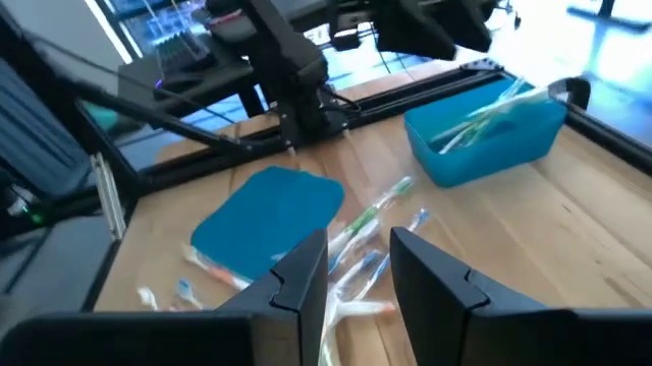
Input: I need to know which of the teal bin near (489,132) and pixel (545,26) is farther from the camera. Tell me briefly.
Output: Looking at the teal bin near (489,132) and pixel (545,26), the one further back is pixel (545,26).
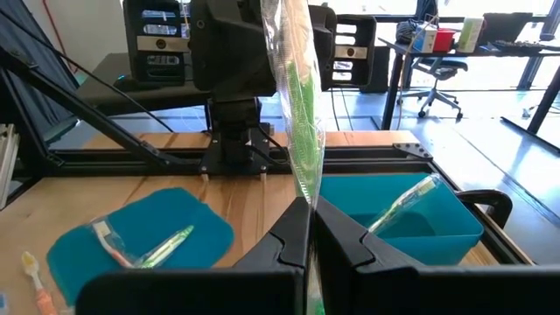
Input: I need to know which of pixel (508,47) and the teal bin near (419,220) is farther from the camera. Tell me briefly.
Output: Looking at pixel (508,47) and the teal bin near (419,220), the one further back is pixel (508,47).
